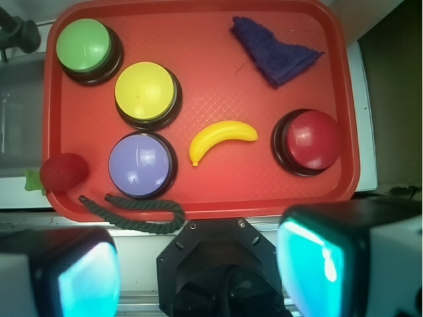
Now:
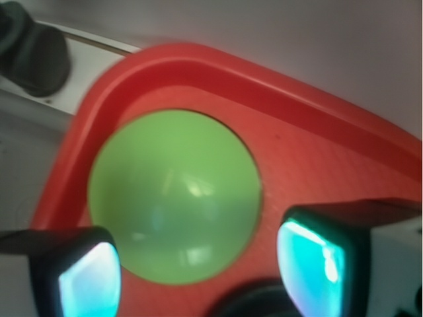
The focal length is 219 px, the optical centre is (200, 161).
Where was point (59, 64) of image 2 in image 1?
[36, 35]
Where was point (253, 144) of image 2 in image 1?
[117, 30]
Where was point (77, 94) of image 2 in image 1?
[47, 45]
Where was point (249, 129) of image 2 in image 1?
[113, 25]
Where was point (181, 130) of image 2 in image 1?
[79, 27]
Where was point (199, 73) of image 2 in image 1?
[86, 14]
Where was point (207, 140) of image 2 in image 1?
[87, 26]
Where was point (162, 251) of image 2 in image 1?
[84, 60]
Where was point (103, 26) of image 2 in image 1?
[47, 16]
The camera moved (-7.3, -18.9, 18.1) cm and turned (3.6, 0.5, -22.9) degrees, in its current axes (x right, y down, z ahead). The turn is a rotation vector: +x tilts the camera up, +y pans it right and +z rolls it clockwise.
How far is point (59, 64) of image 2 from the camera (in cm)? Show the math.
Match in image 1: (36, 35)
Lens distortion: too large to triangulate
Estimated depth ~ 11.8 cm
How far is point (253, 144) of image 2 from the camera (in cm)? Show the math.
Match in image 1: (117, 30)
Lens distortion: too large to triangulate
Estimated depth ~ 12.5 cm
